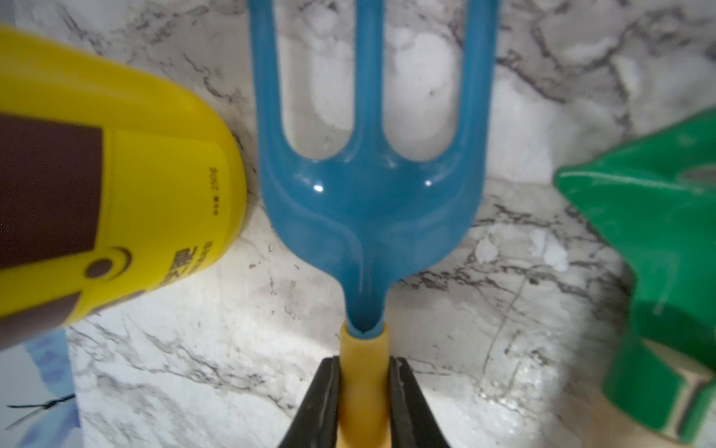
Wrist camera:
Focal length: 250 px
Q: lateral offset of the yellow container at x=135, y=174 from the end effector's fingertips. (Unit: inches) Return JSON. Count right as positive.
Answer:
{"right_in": -2}
